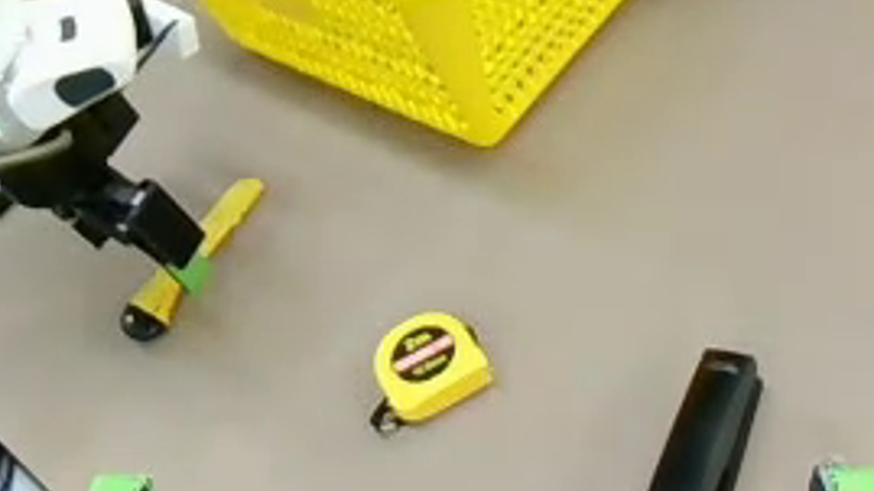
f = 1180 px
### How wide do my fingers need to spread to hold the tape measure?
Roughly 0.060 meters.

